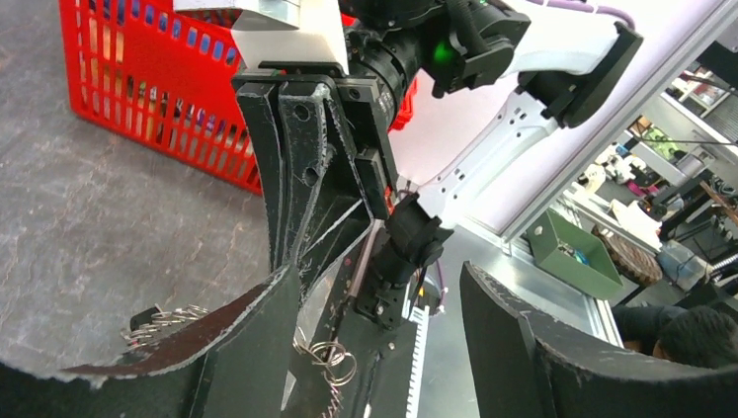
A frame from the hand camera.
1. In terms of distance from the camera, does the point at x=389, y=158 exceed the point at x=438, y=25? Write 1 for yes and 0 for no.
0
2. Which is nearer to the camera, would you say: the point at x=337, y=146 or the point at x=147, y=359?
The point at x=147, y=359.
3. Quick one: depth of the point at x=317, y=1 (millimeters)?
About 192 millimetres.
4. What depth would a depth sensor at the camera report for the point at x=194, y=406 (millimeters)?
About 67 millimetres.
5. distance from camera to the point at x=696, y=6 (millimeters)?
About 653 millimetres.
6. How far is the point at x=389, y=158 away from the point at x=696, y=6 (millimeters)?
About 708 millimetres.
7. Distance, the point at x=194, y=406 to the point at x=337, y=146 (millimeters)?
About 168 millimetres.
